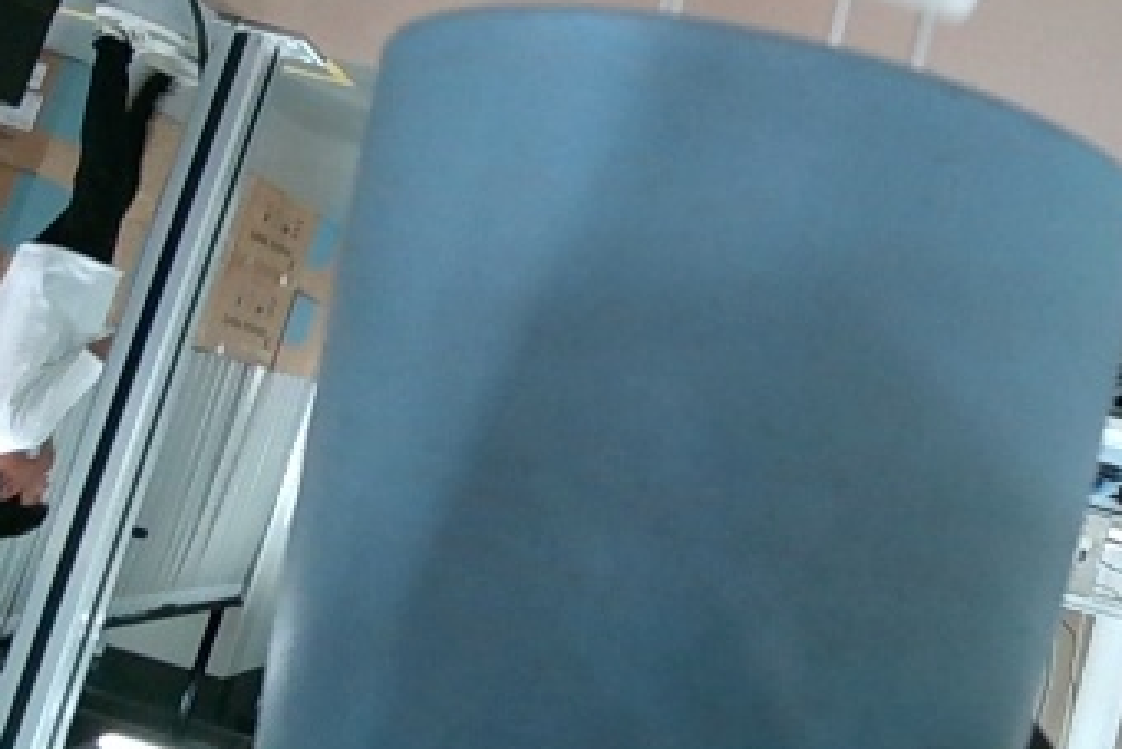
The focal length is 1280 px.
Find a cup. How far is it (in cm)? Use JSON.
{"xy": [678, 572], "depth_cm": 10.5}
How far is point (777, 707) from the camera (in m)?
0.106
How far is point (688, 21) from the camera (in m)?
0.105
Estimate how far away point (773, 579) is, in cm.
10.6
